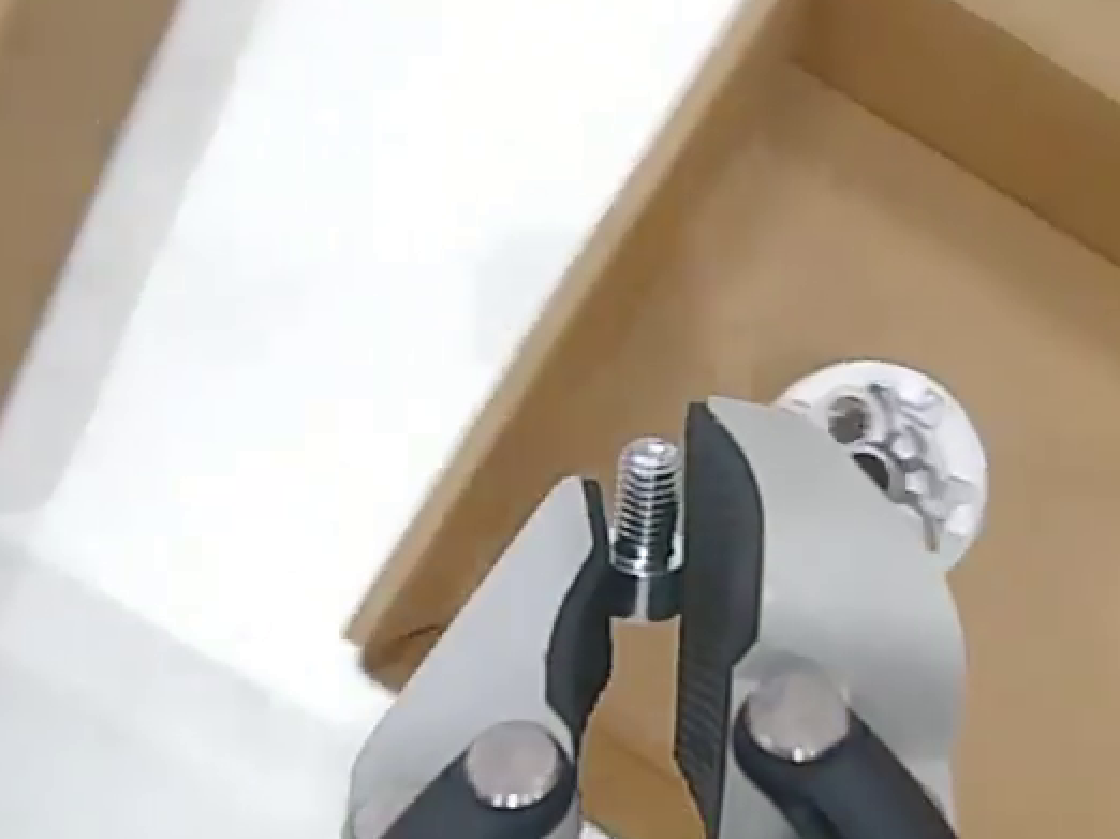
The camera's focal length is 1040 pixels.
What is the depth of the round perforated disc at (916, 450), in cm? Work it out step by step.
Real span ≈ 5.2 cm
Edge pixels: (830, 365), (983, 516)
Span in the image = √((983 - 830)² + (516 - 365)²) = 215 px
Distance = focal length × real span / span in the image = 1040 × 5.2 / 215 = 25.2 cm
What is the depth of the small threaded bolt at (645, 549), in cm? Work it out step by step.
Real span ≈ 2.1 cm
Edge pixels: (645, 438), (645, 621)
Span in the image = 621 - 438 = 183 px
Distance = focal length × real span / span in the image = 1040 × 2.1 / 183 = 11.9 cm
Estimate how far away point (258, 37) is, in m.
0.320
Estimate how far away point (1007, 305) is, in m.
0.307
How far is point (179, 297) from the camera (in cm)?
31.7
